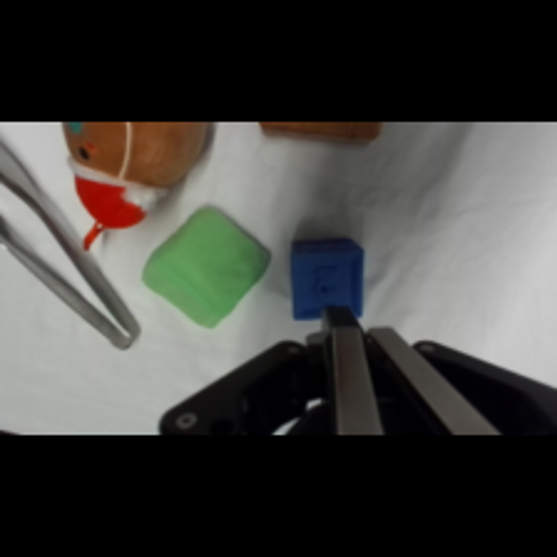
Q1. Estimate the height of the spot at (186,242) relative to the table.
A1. 1.6 inches

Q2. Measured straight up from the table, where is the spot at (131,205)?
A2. 2.6 inches

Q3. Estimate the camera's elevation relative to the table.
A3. 10.9 inches

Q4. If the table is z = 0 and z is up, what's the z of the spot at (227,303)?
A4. 1.7 inches

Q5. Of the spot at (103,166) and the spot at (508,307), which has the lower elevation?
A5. the spot at (508,307)

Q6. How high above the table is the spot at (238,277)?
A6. 1.4 inches

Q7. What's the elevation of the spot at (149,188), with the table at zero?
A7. 2.3 inches

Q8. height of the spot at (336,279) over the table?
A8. 2.0 inches

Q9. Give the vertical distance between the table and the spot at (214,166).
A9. 0.0 inches

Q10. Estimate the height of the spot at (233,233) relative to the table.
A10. 0.7 inches

